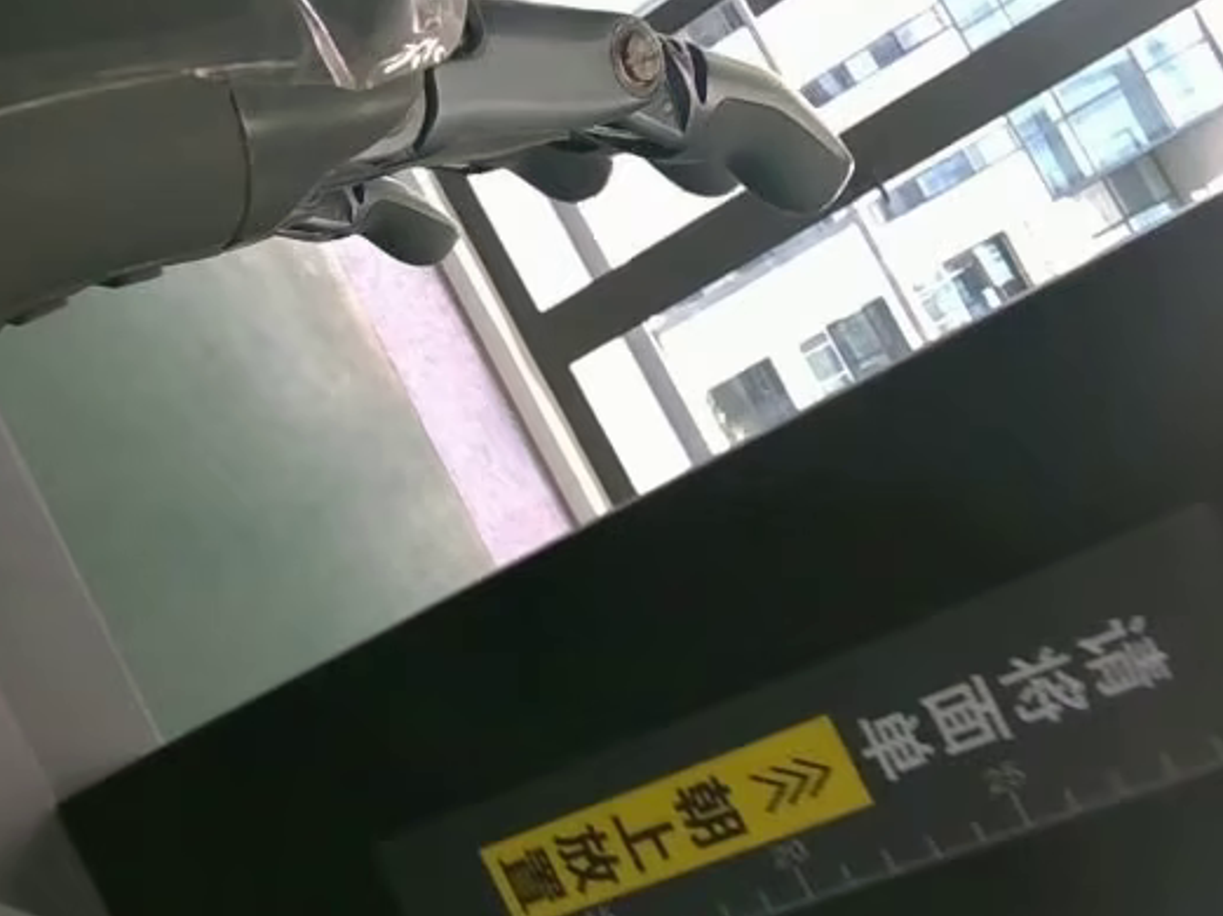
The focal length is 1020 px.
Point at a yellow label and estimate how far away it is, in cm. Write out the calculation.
Location: (771, 790)
Opposite edges: (658, 781), (693, 871)
Span in the image = sqrt((693 - 658)**2 + (871 - 781)**2) = 97 px
True span ~ 2.3 cm
Depth = focal length * true span / span in the image = 1020 * 2.3 / 97 = 24.2 cm
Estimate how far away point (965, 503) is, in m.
0.209
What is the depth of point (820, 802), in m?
0.227
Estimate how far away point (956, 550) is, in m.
0.211
